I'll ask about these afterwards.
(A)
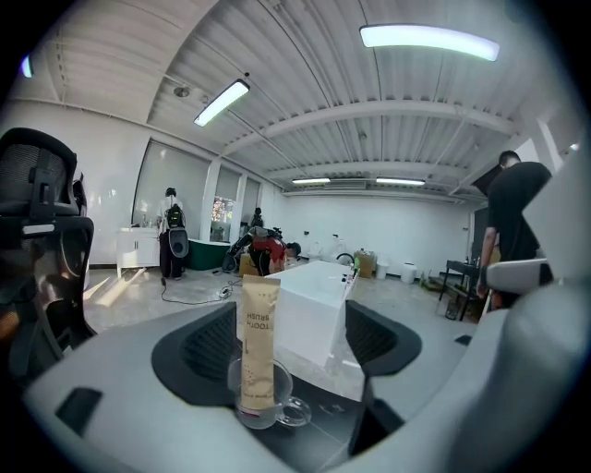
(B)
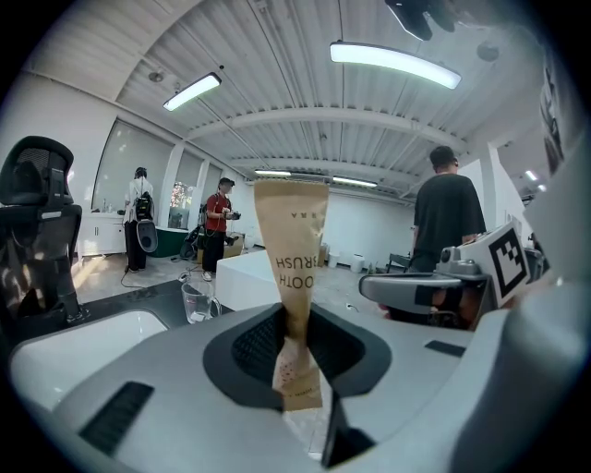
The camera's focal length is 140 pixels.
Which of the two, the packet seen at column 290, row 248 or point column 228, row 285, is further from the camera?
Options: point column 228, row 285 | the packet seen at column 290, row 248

point column 228, row 285

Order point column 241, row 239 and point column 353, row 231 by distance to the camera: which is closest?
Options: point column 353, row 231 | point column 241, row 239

point column 241, row 239

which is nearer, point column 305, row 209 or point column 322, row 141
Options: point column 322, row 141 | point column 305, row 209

point column 305, row 209

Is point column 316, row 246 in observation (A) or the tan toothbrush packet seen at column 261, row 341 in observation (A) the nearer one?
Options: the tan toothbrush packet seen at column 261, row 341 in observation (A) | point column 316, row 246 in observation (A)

the tan toothbrush packet seen at column 261, row 341 in observation (A)

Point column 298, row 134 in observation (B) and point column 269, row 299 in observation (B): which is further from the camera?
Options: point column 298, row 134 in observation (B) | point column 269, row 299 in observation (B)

point column 298, row 134 in observation (B)

